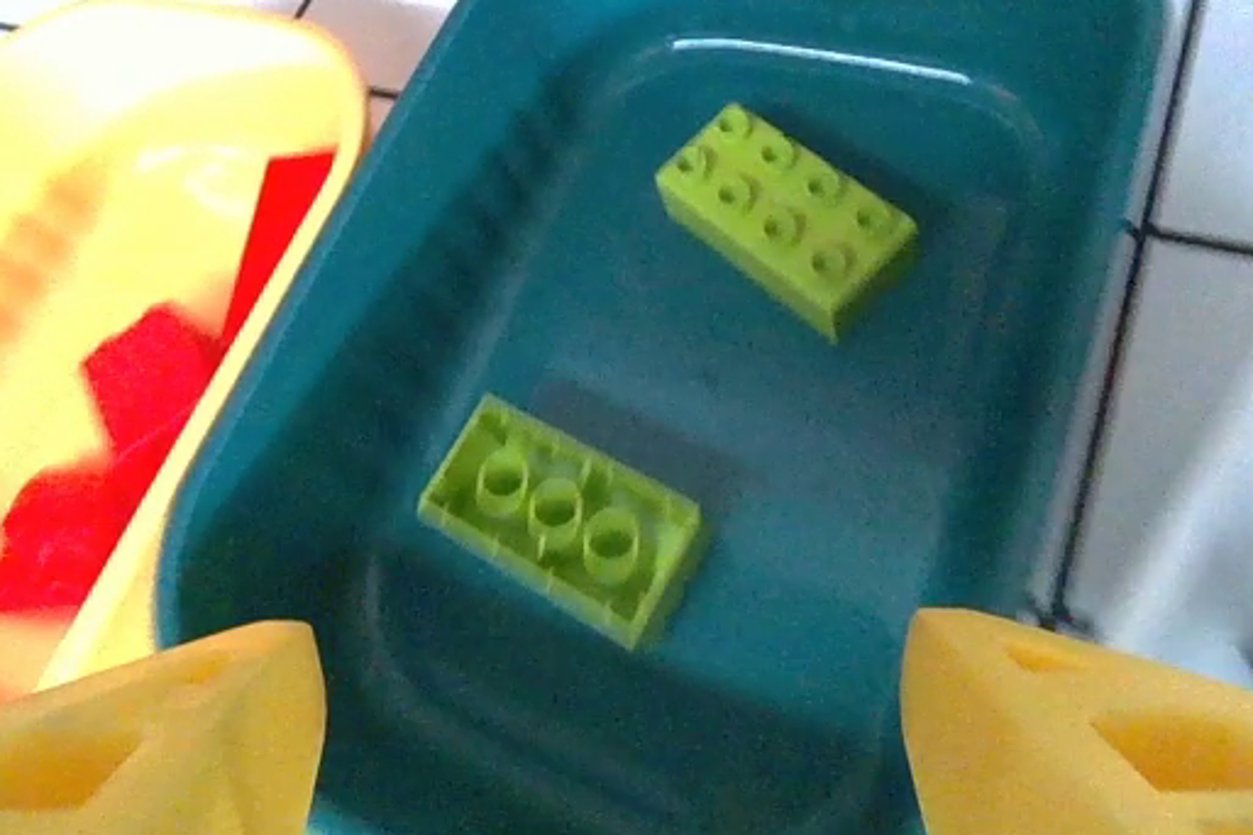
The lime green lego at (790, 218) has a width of 3.4 centimetres.
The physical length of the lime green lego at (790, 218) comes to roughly 6.5 centimetres.
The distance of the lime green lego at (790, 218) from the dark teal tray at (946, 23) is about 7.1 centimetres.
